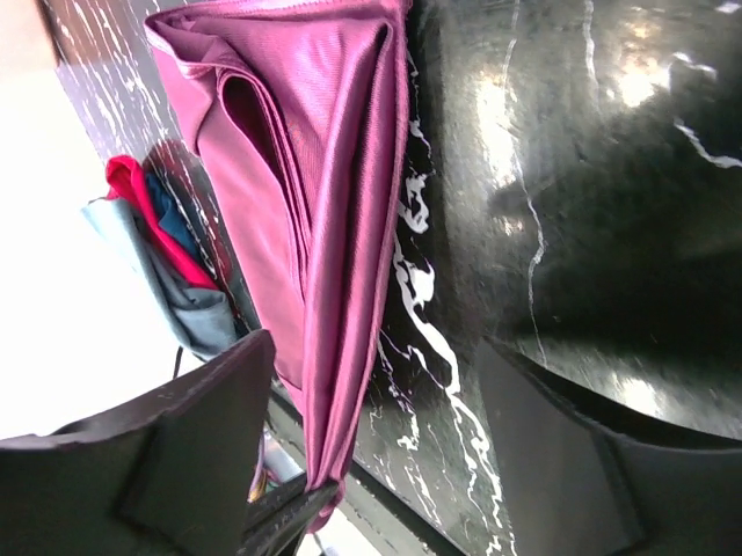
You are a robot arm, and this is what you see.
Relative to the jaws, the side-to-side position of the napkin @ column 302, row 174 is 2.9 centimeters left.
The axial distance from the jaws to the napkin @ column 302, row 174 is 7.8 centimeters.
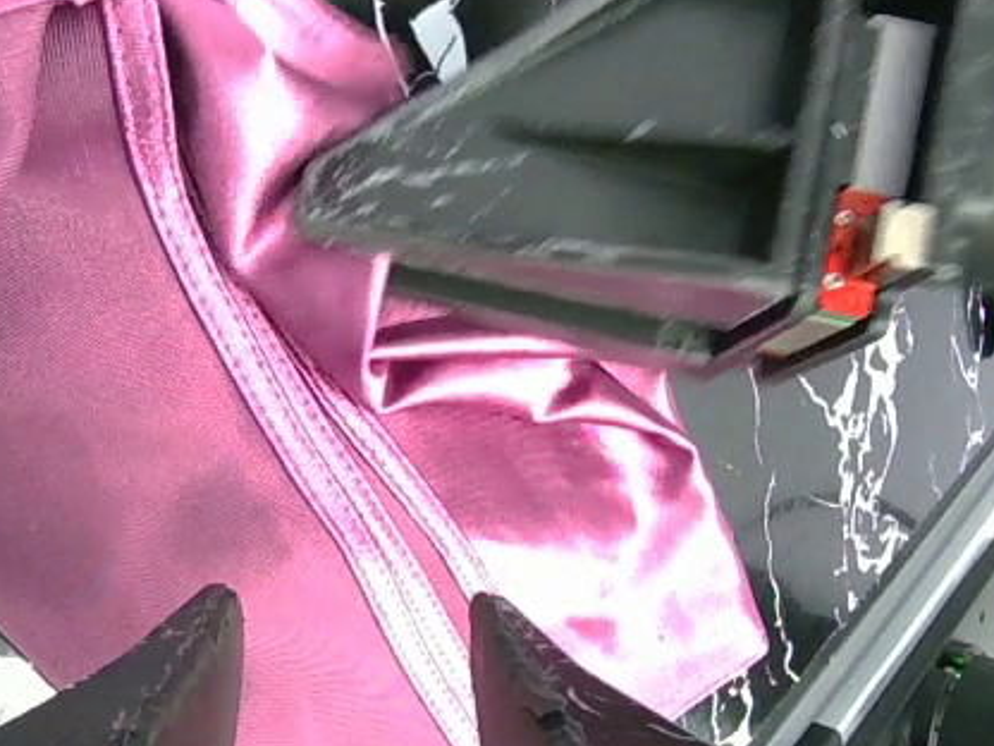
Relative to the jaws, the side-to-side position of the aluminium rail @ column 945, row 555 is 26.0 centimeters right.
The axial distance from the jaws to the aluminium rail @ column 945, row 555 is 17.0 centimeters.
